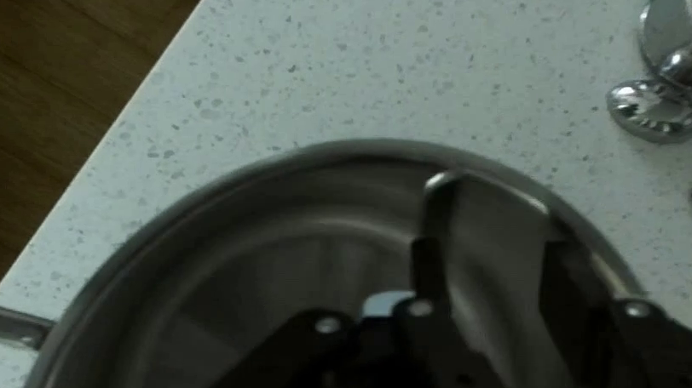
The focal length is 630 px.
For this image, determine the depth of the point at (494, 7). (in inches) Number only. 11.3
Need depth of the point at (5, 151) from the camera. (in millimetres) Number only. 1075
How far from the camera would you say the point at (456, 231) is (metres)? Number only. 0.180
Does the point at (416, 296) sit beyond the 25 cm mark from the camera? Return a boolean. False
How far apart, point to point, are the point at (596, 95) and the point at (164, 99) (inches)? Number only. 7.6
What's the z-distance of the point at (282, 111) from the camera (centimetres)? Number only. 26.0
